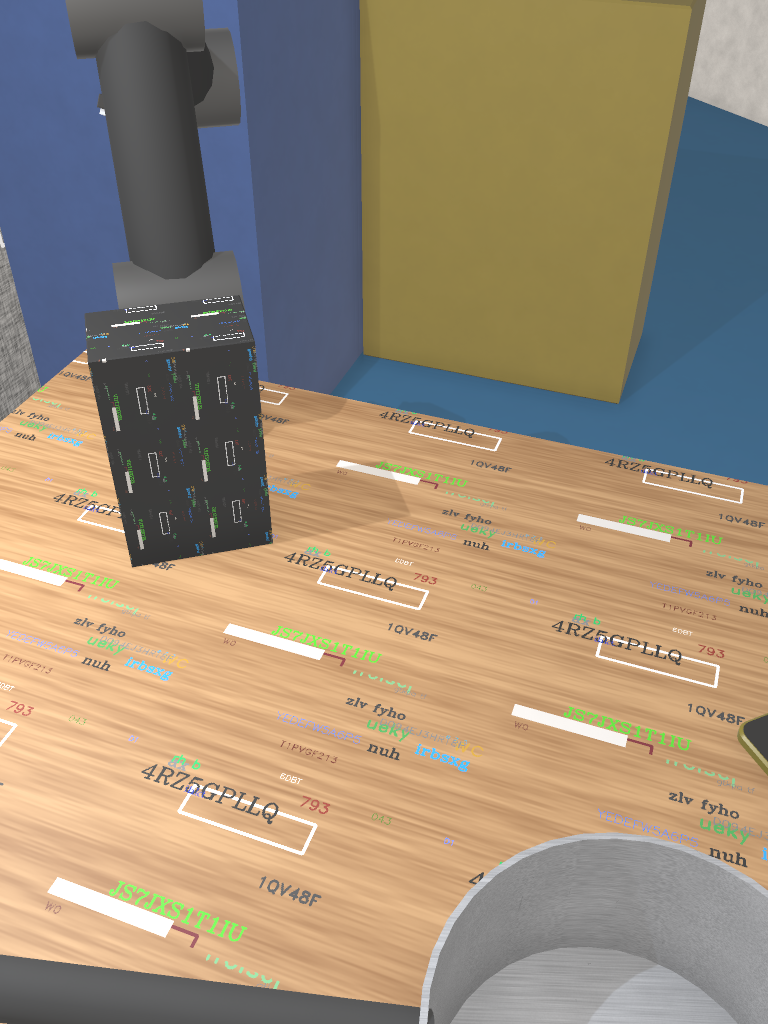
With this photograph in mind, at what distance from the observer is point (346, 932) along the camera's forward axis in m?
0.492

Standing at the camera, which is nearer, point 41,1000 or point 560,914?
point 41,1000

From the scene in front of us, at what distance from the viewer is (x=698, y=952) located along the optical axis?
454 millimetres

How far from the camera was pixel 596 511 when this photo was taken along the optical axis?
75.0 cm

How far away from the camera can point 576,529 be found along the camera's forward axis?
0.733 m

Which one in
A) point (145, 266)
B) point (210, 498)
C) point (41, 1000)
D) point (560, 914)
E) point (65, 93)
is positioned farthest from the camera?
point (65, 93)

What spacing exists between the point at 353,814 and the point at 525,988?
129mm

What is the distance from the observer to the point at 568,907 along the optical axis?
1.507 feet

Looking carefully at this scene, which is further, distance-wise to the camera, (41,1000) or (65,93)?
(65,93)

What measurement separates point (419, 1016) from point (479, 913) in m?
0.060

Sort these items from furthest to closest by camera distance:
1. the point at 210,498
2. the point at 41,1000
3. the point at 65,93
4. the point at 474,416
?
the point at 474,416 > the point at 65,93 > the point at 210,498 > the point at 41,1000

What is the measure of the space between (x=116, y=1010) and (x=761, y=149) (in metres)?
3.369

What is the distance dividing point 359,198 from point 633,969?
168.1cm

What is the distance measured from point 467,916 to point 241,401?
0.354 meters

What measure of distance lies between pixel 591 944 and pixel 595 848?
0.270ft

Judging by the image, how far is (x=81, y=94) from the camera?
1.495m

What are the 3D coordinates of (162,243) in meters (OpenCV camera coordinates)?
(-0.165, -0.200, 0.730)

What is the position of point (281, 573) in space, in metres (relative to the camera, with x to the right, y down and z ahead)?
(-0.073, 0.044, 0.695)

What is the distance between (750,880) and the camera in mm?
412

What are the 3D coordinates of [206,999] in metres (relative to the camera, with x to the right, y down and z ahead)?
(-0.065, 0.178, 0.359)

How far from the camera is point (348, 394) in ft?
6.638

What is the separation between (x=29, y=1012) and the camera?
34.9cm
